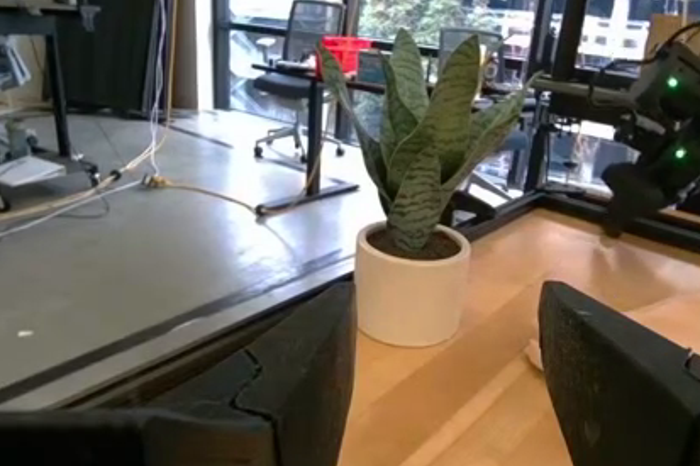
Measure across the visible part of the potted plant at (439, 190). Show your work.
Actual span ≈ 24.0 cm
Edges: (418, 47), (459, 325)
Span in the image = √((459 − 418)² + (325 − 47)²) = 281 px
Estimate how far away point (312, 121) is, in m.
3.029
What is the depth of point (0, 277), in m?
2.086
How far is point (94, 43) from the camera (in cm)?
410.9
